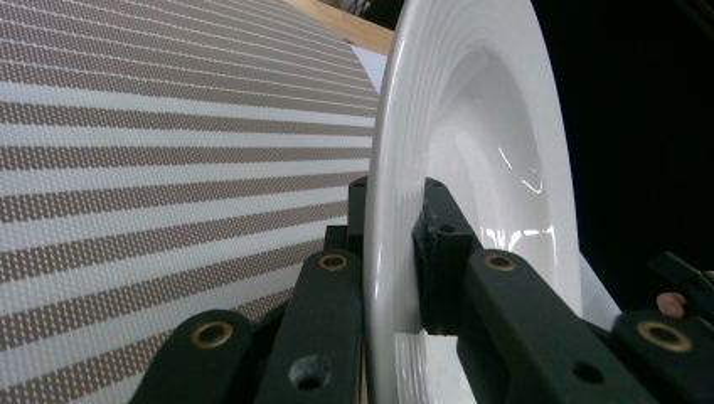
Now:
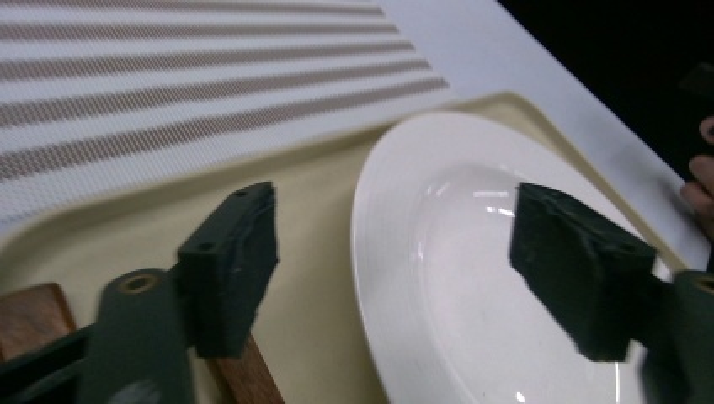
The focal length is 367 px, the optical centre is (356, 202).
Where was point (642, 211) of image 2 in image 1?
hidden
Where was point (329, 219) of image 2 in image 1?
out of view
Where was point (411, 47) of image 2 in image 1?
hidden
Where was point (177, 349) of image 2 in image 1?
on the gripper
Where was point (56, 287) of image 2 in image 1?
out of view
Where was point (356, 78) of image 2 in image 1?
hidden
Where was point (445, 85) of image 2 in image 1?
hidden
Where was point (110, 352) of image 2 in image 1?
on the gripper
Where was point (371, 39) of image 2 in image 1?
hidden
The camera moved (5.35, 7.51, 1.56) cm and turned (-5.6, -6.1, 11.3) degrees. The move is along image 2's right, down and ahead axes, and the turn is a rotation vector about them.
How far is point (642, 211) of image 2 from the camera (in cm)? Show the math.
Match in image 1: hidden, so can't triangulate
Estimated depth ≈ 34.5 cm
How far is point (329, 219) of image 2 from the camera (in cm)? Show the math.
Match in image 1: out of view, so can't triangulate
Estimated depth ≈ 17.1 cm
